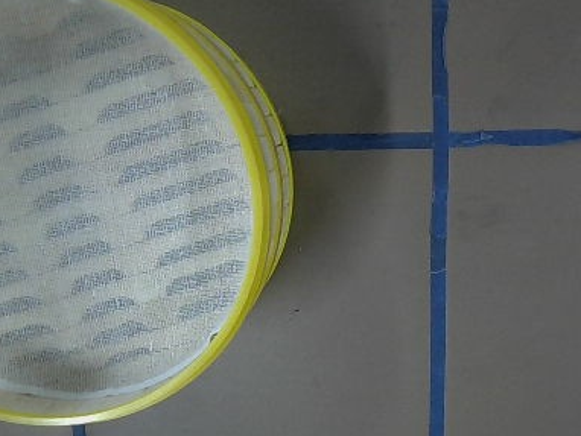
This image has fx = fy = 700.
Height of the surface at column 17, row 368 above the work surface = 3.6 inches
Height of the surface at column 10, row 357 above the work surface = 3.5 inches
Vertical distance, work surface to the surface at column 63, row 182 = 3.0 inches
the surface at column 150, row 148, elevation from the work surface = 3.1 inches
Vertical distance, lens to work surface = 17.6 inches
